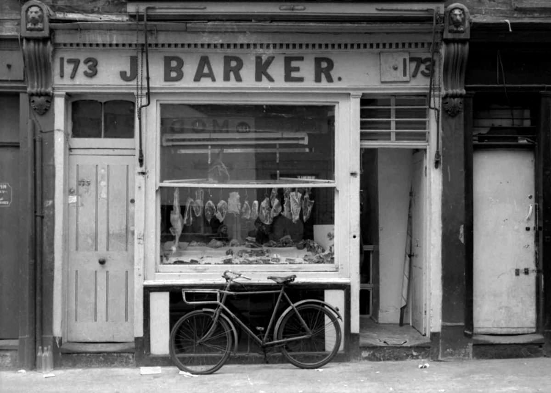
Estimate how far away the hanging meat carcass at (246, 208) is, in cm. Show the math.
Endpoints: (246, 199), (246, 219)
Actual span ≈ 25.7 cm
Apparent span = 219 - 199 = 20 px
Focal length ≈ 680 px
Distance = focal length * actual span / apparent span = 680 * 25.7 / 20 = 873.8 cm
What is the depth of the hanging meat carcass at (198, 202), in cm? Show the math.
Endpoints: (198, 189), (198, 216)
Actual span ≈ 36.0 cm
Apparent span = 216 - 189 = 27 px
Distance = focal length * actual span / apparent span = 680 * 36.0 / 27 = 906.7 cm
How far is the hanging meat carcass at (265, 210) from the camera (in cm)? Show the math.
Endpoints: (265, 197), (268, 224)
Actual span ≈ 36.4 cm
Apparent span = sqrt((268 - 265)^2 + (224 - 197)^2) = 27 px
Distance = focal length * actual span / apparent span = 680 * 36.4 / 27 = 916.7 cm
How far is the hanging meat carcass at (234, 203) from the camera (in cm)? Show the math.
Endpoints: (235, 191), (235, 214)
Actual span ≈ 30.4 cm
Apparent span = 214 - 191 = 23 px
Distance = focal length * actual span / apparent span = 680 * 30.4 / 23 = 898.8 cm
